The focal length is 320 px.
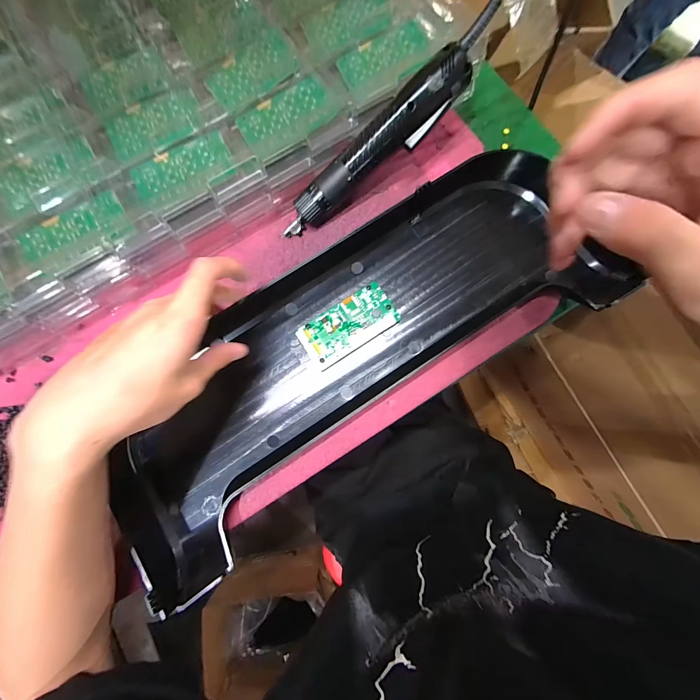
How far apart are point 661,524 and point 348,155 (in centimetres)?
72.5

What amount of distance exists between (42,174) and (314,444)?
1.210ft

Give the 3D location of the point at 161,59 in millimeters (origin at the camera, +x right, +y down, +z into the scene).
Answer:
(-196, -302, 329)

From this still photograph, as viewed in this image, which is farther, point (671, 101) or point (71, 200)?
point (71, 200)

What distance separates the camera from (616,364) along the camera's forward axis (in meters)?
0.451

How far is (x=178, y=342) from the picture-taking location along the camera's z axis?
7.63 inches

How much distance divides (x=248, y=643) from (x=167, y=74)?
1.144m

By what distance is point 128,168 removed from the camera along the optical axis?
30.4cm

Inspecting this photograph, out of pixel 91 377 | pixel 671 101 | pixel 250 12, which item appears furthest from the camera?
pixel 250 12

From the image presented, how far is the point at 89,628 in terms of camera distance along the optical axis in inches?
8.79

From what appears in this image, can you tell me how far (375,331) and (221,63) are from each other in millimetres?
323

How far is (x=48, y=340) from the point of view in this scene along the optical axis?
12.46 inches

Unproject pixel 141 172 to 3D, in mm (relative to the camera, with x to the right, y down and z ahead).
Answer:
(-202, -172, 305)

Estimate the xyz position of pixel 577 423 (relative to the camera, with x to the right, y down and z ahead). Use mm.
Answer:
(425, 137, 590)

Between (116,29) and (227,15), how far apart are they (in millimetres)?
122

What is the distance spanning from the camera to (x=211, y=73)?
32.5cm

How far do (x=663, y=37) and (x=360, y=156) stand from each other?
1.415m

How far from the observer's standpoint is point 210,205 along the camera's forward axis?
29.6 centimetres

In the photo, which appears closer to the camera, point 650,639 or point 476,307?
point 650,639

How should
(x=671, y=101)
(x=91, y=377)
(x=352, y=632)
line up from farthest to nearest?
(x=352, y=632), (x=91, y=377), (x=671, y=101)

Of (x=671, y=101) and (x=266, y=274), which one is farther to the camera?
(x=266, y=274)

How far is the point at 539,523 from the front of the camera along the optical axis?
0.975 feet

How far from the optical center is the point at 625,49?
98.1 centimetres
